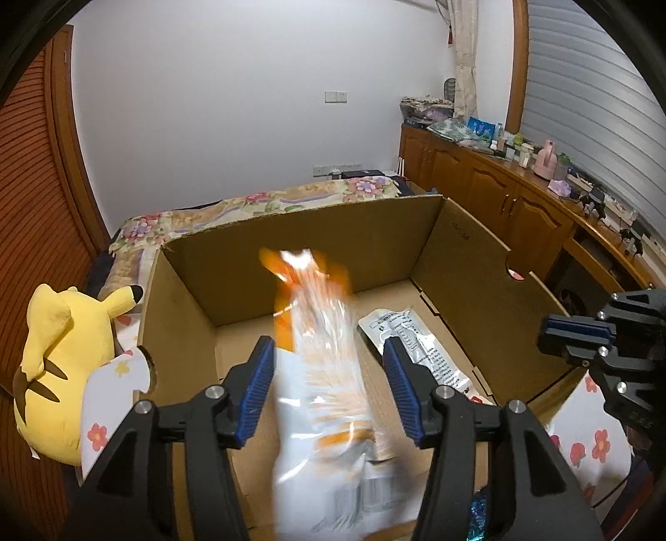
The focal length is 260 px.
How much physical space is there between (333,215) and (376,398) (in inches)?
6.96

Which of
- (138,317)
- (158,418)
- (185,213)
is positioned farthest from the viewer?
(185,213)

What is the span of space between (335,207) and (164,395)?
0.205m

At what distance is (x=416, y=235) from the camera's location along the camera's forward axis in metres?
0.287

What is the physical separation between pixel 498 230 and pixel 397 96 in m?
1.300

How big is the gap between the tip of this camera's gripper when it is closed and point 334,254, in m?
0.144

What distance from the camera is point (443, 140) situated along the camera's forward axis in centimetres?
143.8

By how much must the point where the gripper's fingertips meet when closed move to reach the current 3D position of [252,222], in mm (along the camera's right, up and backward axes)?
(-67, 81, -79)

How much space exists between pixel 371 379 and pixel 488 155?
1.580m

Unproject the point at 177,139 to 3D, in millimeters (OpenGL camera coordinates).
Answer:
(-1048, 933, -1326)

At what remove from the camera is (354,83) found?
4.837 ft

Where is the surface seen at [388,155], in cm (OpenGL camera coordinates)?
(48.8, 102.9, -198.2)

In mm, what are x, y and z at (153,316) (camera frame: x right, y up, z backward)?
(-123, -28, -144)

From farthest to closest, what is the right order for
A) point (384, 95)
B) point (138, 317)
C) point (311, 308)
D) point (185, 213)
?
1. point (384, 95)
2. point (185, 213)
3. point (138, 317)
4. point (311, 308)

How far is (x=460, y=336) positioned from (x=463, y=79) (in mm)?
1951

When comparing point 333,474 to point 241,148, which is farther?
point 241,148

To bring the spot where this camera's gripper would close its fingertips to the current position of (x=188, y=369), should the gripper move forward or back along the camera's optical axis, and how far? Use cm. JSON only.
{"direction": "forward", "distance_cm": 4.0}

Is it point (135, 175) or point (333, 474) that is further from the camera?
point (135, 175)

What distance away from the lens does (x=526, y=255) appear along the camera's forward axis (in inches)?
41.93

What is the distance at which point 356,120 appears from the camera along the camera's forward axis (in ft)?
5.543

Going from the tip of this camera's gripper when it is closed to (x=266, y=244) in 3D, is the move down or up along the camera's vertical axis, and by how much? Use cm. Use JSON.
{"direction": "up", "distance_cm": 6.3}

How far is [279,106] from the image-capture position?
4.755 ft

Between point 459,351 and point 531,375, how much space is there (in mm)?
96

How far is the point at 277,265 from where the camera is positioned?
0.426 ft

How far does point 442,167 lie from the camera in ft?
5.046

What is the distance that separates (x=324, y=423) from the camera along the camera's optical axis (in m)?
0.088

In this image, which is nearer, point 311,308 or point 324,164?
point 311,308
